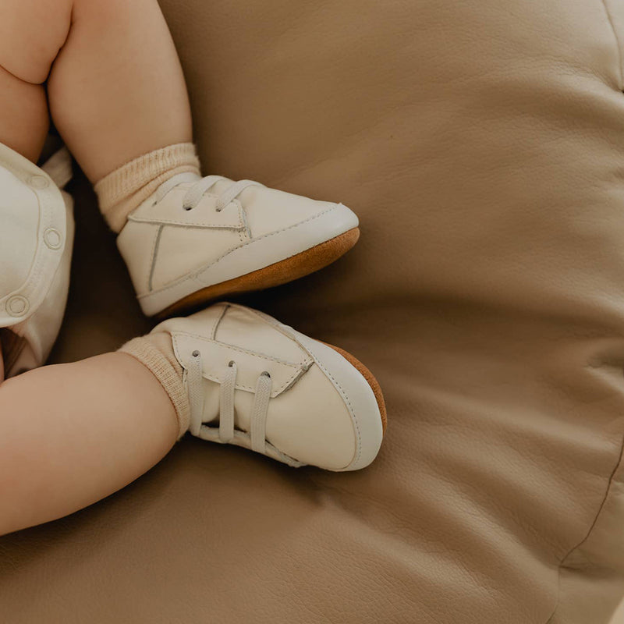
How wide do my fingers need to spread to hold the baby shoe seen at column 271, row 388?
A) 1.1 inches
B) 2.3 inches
B
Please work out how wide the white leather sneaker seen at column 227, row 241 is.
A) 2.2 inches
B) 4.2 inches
A
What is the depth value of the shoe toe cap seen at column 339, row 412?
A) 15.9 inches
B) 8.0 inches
A
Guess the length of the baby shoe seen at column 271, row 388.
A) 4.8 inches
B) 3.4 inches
A
